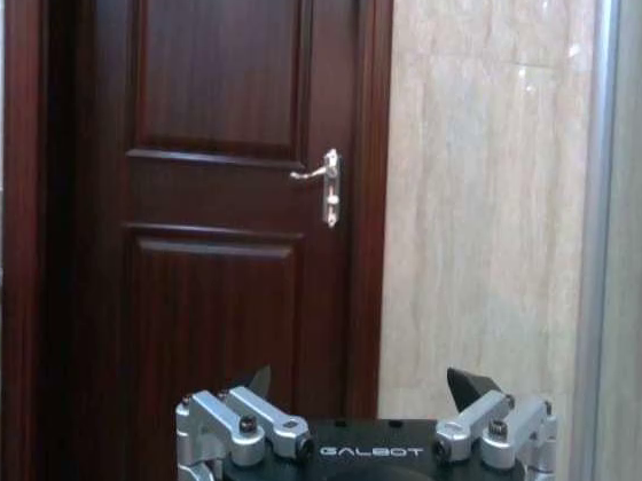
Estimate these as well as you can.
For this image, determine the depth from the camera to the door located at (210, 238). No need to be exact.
95 cm.

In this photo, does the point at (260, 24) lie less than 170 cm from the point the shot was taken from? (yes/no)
Yes.

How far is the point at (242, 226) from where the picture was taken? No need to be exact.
95 cm.

